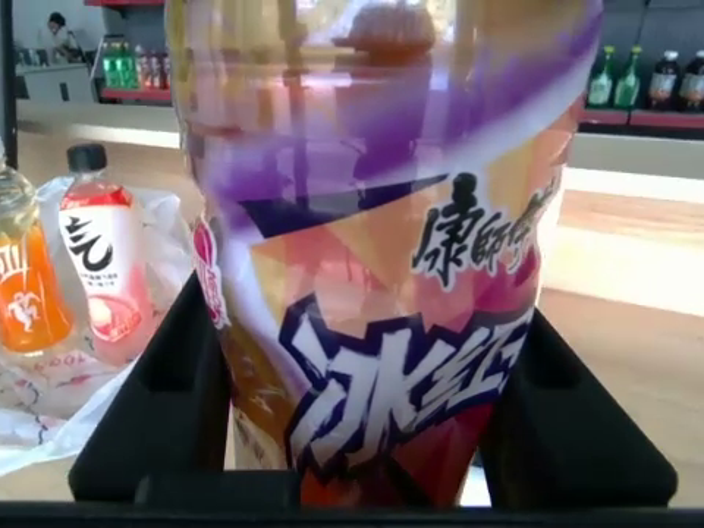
Input: Less than 4 centimeters from the camera: is that where the spot at pixel (492, 165) is? True or false?
Output: false
Input: Let me check the distance from the spot at pixel (471, 382) to the tea bottle at (385, 251). Reply in plain English.
Output: Best guess: 3 centimeters.
Input: Find the depth of the tea bottle at (385, 251). Reply in plain English.
Output: I'd say 7 centimeters.
